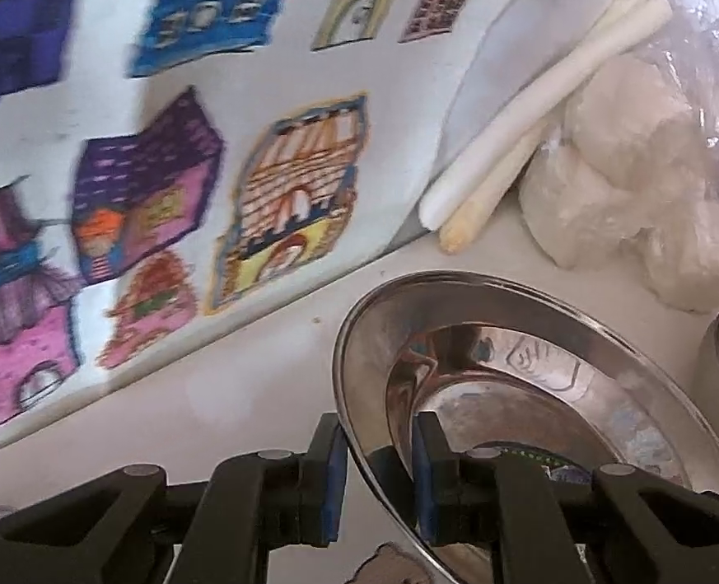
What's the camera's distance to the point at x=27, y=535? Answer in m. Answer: The point at x=27, y=535 is at a depth of 0.076 metres.
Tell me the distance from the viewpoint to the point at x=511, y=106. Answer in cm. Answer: The point at x=511, y=106 lies at roughly 36.3 centimetres from the camera.
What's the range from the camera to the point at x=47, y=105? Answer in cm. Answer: The point at x=47, y=105 appears at a camera distance of 14.0 centimetres.
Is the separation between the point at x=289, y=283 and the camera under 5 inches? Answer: no
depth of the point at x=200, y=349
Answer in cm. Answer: From the viewpoint of this photo, the point at x=200, y=349 is 28.0 centimetres away.
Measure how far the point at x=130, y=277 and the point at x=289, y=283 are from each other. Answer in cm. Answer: Between the point at x=130, y=277 and the point at x=289, y=283, the distance is 10.0 centimetres.
